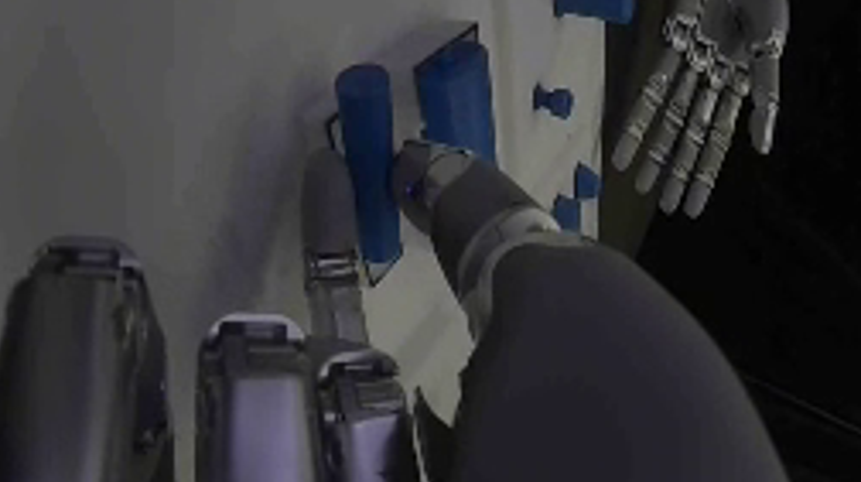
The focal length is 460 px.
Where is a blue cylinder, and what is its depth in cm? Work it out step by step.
Pixel: (456, 87)
Endpoints: (420, 105), (488, 100)
Apparent span = sqrt((488 - 420)**2 + (105 - 100)**2) = 68 px
Actual span ~ 2.5 cm
Distance = focal length * actual span / apparent span = 460 * 2.5 / 68 = 16.9 cm
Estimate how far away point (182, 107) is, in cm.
11.1
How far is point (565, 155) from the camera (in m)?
0.310
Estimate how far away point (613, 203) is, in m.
0.478
